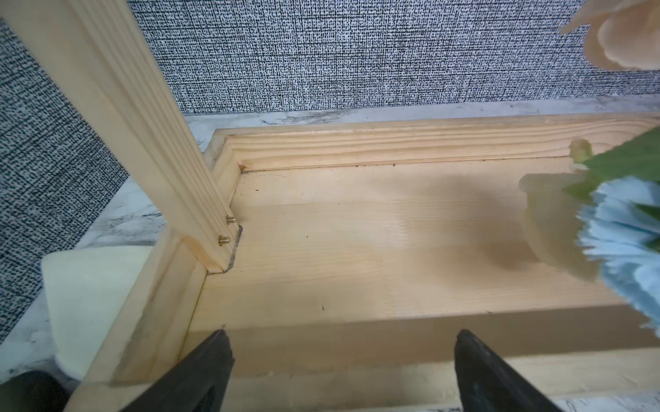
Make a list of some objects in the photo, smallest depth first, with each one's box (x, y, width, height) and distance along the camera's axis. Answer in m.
- white plastic container: [41, 246, 112, 134], 0.150 m
- wooden tray: [68, 113, 592, 298], 0.199 m

